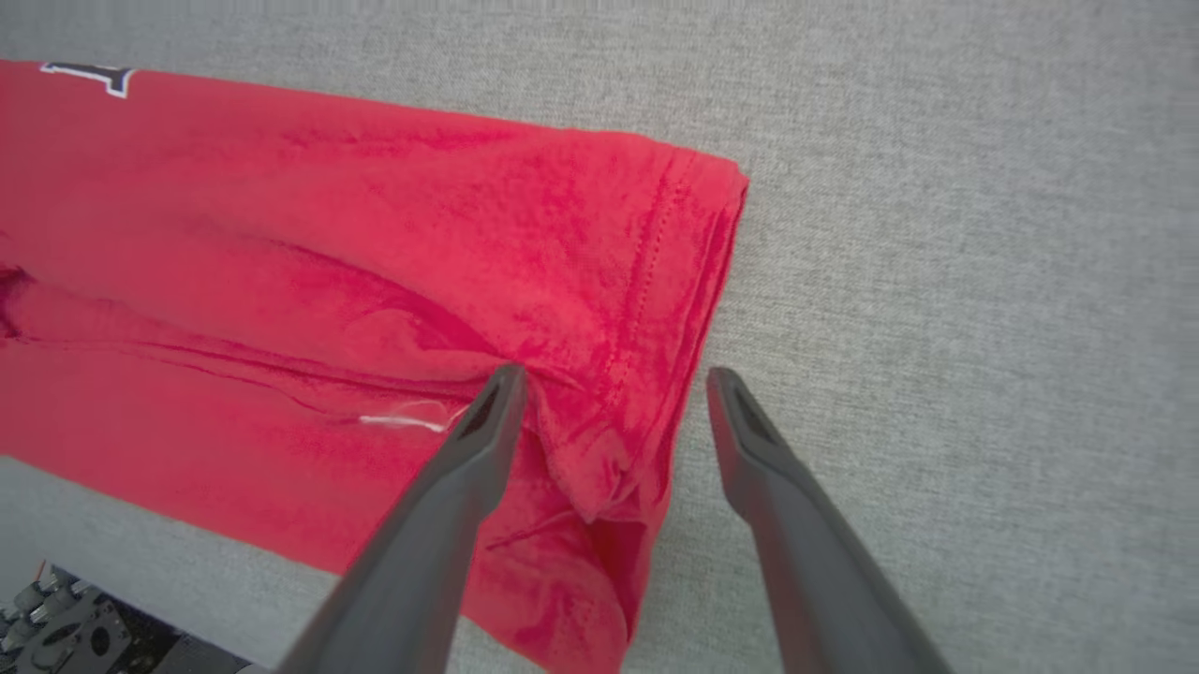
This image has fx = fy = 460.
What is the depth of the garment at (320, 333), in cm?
15.2
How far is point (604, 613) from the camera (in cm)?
12.3
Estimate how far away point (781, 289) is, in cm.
12.7
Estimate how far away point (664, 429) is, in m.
0.122
